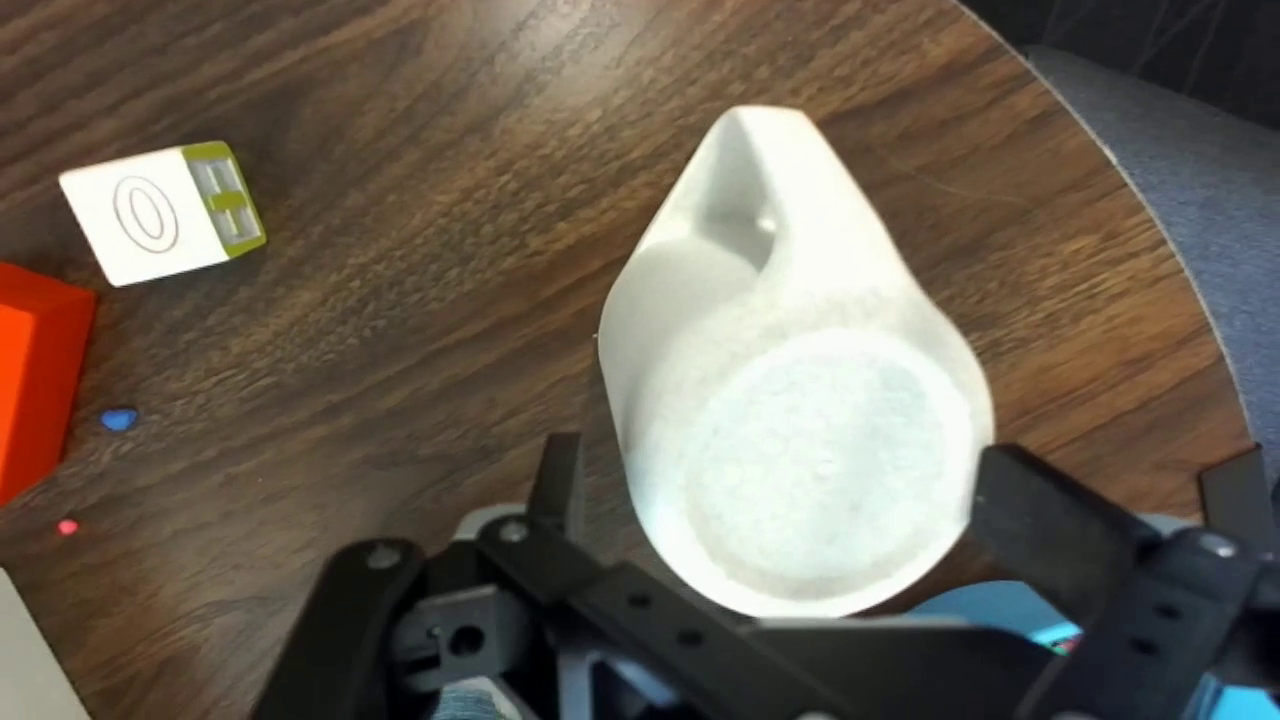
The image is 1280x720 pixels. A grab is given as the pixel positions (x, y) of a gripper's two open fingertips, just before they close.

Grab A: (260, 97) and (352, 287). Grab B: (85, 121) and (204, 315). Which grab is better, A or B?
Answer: B

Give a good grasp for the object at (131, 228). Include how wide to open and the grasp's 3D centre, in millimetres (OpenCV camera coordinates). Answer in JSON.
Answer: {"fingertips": [[134, 110], [235, 302]], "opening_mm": 58, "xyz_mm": [-133, -45, 213]}

